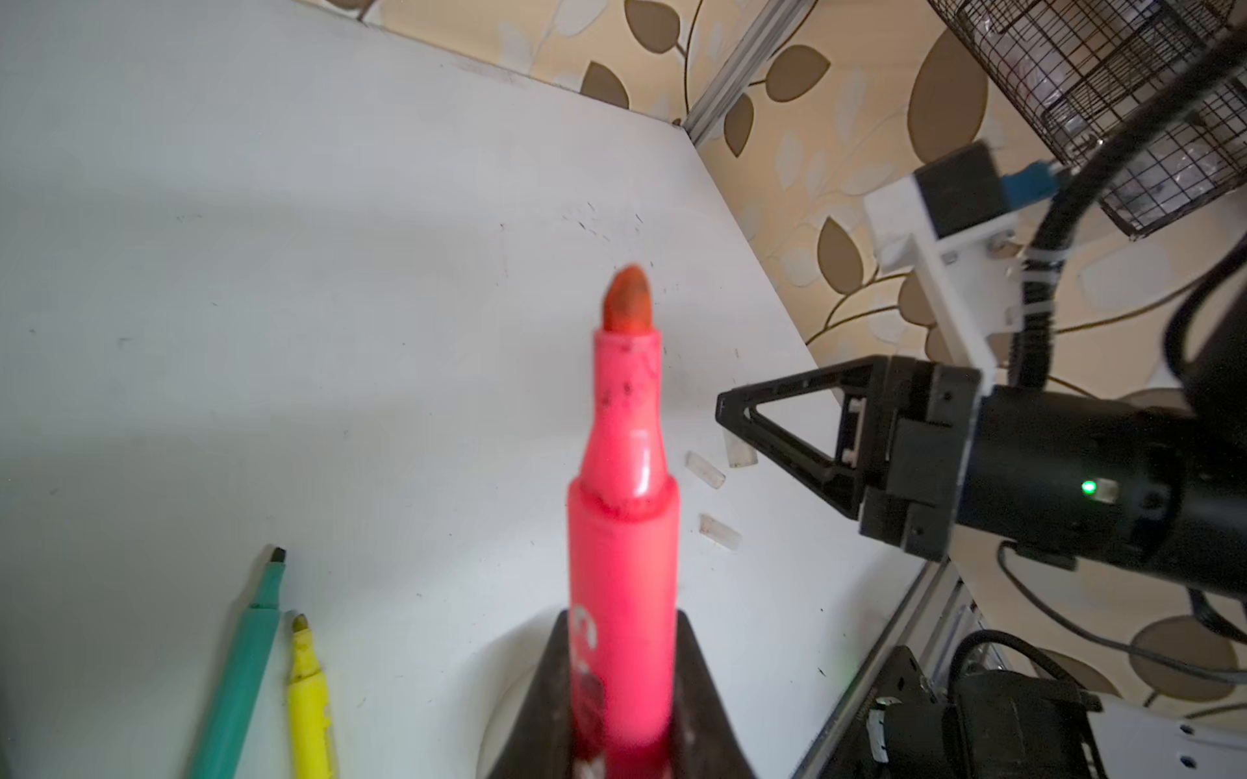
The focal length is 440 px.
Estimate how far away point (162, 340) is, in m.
0.229
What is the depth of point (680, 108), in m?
0.723
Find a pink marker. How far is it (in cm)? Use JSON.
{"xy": [638, 688], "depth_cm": 5.8}
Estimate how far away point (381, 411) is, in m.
0.273
